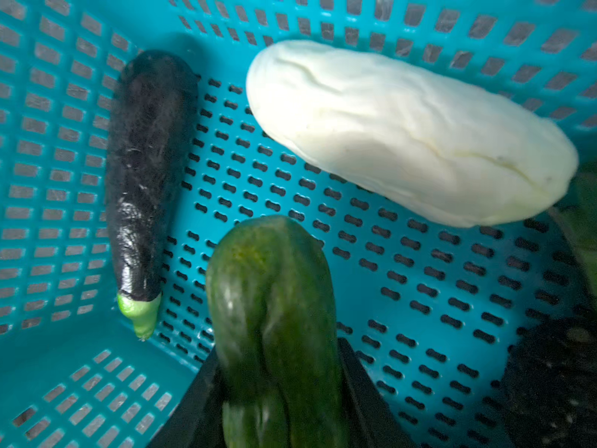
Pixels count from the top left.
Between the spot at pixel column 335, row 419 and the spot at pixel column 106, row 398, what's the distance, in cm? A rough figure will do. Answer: Approximately 15 cm
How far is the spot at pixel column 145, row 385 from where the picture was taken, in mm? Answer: Approximately 157 mm
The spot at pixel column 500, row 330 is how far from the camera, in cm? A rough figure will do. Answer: Approximately 13 cm
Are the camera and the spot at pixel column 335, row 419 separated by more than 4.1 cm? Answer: Yes
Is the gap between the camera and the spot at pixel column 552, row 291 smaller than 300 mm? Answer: Yes
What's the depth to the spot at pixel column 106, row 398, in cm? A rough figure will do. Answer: Approximately 14 cm
